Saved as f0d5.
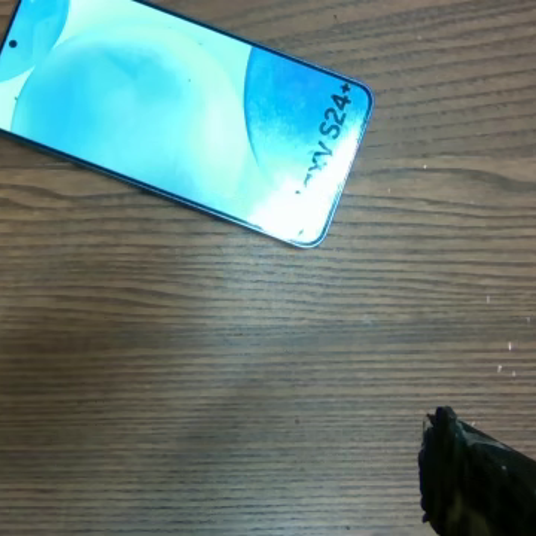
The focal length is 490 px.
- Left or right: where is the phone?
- left
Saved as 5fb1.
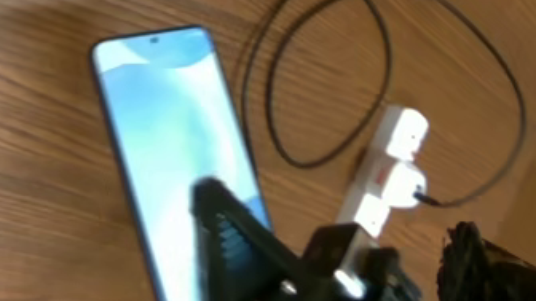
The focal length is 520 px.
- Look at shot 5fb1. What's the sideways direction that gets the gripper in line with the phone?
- left
